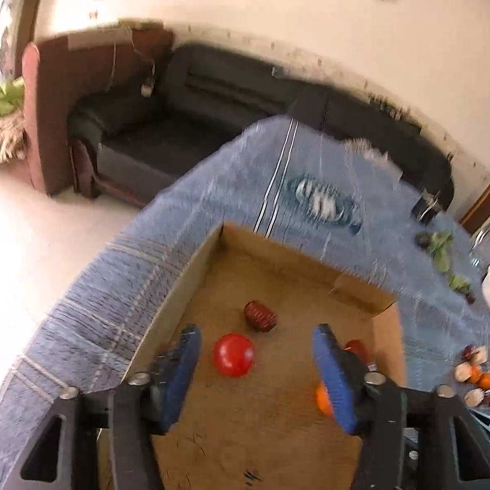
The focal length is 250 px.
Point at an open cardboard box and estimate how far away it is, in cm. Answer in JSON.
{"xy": [185, 282], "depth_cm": 18.7}
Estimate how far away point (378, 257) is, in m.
0.352
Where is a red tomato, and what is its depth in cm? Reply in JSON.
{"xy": [233, 354], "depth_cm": 16.5}
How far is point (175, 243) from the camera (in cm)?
23.8
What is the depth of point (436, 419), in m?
0.051
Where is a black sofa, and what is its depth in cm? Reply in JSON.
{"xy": [218, 109], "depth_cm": 115.8}
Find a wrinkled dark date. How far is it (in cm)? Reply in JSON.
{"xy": [260, 315], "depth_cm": 20.6}
